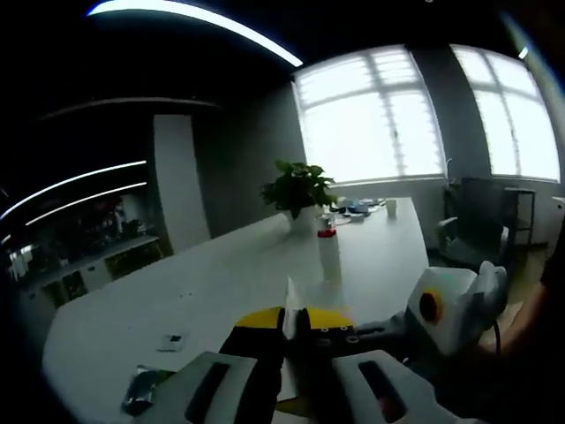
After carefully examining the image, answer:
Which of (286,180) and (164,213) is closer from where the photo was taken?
(286,180)

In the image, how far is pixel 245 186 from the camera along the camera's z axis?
301.1 cm

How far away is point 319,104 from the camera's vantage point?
209.3 cm

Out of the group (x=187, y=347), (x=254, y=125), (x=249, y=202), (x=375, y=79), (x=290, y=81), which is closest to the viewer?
(x=187, y=347)

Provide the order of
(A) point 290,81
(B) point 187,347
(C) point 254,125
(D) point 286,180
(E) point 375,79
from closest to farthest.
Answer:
1. (B) point 187,347
2. (D) point 286,180
3. (E) point 375,79
4. (A) point 290,81
5. (C) point 254,125

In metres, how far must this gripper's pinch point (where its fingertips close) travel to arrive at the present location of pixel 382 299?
0.296

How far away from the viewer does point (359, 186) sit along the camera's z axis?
82.48 inches

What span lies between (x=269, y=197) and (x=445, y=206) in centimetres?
192.9

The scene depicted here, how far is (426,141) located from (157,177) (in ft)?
11.435

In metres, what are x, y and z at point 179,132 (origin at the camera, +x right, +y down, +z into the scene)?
(-1.775, -1.428, 2.335)

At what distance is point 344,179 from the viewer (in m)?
2.218

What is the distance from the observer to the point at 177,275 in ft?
2.055

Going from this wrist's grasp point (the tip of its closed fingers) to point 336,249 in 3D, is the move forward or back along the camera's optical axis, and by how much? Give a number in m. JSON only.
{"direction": "forward", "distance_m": 0.290}

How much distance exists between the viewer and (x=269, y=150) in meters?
2.595

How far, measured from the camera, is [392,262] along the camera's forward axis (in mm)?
460

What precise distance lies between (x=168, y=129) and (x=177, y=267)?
2.589m

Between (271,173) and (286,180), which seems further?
(271,173)

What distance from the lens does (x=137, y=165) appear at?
3.504 meters

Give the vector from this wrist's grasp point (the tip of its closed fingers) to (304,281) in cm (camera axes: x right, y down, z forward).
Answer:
(3.6, 10.2, 34.8)

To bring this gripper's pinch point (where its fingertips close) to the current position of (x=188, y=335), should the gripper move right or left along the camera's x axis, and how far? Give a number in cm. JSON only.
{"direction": "left", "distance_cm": 21.1}

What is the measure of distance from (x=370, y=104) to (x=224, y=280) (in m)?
2.315

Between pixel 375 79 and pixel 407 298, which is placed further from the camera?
pixel 375 79

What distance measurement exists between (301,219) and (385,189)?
1.504m

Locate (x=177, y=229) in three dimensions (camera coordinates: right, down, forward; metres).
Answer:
(-1.672, 0.093, 2.397)

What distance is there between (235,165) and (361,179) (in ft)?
6.877

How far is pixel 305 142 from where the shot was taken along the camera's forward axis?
7.597 ft

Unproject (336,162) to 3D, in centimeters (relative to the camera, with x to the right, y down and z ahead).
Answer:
(56.7, -74.7, 221.0)
